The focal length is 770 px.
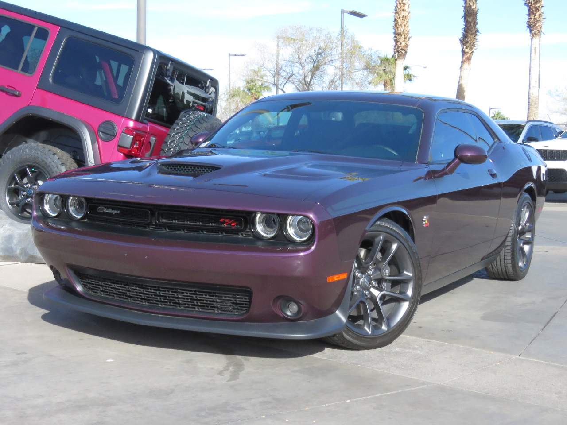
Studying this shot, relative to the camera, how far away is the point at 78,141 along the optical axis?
7754 millimetres

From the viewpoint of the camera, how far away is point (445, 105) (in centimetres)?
554

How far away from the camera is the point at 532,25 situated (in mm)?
27219

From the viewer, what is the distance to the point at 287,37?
36875 millimetres

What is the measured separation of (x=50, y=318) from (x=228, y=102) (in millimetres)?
39564

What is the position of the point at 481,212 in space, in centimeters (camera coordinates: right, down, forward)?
(139, 0, 543)

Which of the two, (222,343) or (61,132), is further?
(61,132)

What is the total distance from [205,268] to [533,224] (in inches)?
165

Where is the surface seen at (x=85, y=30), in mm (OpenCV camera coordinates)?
(-1856, -1711, 7250)

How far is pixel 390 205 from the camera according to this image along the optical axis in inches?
164

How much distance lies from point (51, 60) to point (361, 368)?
187 inches

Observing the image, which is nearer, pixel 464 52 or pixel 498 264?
pixel 498 264

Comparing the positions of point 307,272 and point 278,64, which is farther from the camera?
point 278,64

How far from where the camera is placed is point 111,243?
152 inches

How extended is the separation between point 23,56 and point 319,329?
195 inches

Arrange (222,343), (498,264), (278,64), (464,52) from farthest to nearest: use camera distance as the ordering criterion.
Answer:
(278,64)
(464,52)
(498,264)
(222,343)

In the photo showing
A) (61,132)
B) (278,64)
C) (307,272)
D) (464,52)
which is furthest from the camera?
(278,64)

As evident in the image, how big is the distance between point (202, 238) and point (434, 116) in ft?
7.18

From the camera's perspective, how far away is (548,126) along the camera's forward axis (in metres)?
17.6

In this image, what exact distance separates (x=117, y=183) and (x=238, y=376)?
46.7 inches

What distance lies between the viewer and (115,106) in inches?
278

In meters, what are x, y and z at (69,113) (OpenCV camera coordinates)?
(-1.97, -0.92, 7.12)

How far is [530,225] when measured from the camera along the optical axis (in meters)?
6.83
